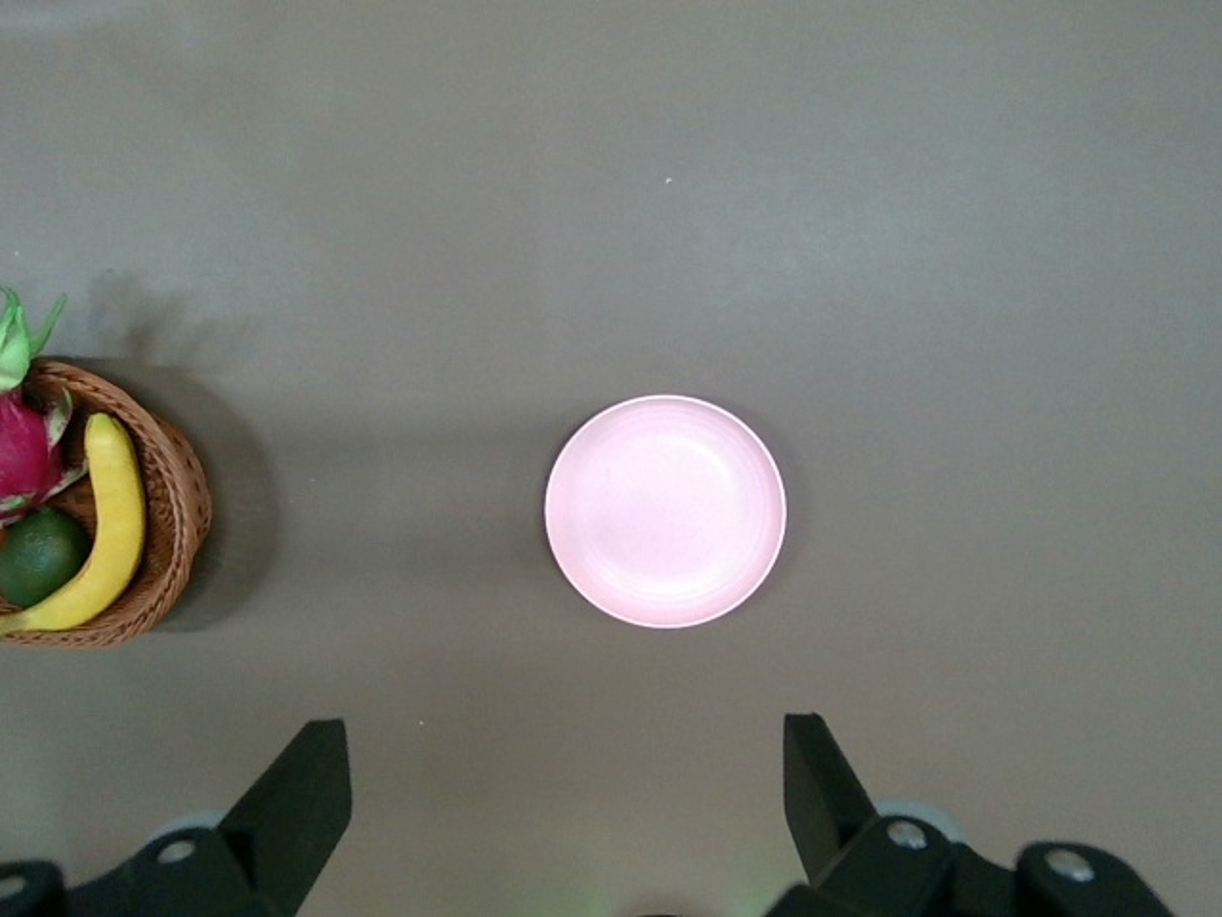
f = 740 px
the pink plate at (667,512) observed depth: 62 centimetres.
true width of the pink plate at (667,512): 20 centimetres.
